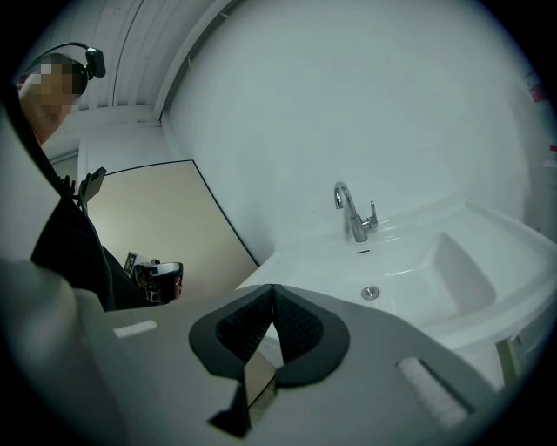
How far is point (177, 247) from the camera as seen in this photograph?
712 mm

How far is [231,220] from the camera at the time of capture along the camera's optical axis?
3.370 feet

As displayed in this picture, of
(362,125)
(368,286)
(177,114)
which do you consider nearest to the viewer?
(368,286)

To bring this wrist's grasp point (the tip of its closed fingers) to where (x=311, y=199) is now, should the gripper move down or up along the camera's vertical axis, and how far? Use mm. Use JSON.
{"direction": "up", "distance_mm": 159}

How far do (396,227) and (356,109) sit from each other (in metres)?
0.523

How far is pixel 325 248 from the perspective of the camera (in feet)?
2.029

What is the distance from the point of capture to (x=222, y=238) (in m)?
0.941

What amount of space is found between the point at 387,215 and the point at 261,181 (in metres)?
0.668

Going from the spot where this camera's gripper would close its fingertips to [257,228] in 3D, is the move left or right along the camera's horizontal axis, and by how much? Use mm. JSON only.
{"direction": "left", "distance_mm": 111}

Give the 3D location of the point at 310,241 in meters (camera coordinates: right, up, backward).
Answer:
(0.199, -0.118, -0.713)

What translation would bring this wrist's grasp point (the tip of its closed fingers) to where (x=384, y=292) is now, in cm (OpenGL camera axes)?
(30.0, -13.9, -16.0)

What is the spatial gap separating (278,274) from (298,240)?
250mm

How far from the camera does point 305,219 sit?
685mm

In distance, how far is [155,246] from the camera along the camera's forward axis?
62.2cm

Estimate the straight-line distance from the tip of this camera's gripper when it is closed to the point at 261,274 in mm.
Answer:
586

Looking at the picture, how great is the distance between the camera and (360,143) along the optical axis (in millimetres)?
438

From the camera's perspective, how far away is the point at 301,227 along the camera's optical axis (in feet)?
2.350

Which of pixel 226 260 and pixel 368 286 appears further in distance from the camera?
pixel 226 260

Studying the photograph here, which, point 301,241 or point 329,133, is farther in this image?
point 301,241

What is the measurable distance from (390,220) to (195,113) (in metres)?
1.593

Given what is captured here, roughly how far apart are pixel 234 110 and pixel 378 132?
812 millimetres

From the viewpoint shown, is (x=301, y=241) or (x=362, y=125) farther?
(x=301, y=241)

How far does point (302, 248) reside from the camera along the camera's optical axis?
0.719 m

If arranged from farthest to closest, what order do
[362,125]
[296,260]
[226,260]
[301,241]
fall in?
1. [226,260]
2. [301,241]
3. [296,260]
4. [362,125]

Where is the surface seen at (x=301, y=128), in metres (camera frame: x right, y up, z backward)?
(0.128, 0.431, -0.540)

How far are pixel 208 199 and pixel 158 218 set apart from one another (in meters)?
0.410

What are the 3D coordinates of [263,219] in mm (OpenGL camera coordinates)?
(-72, 3, -847)
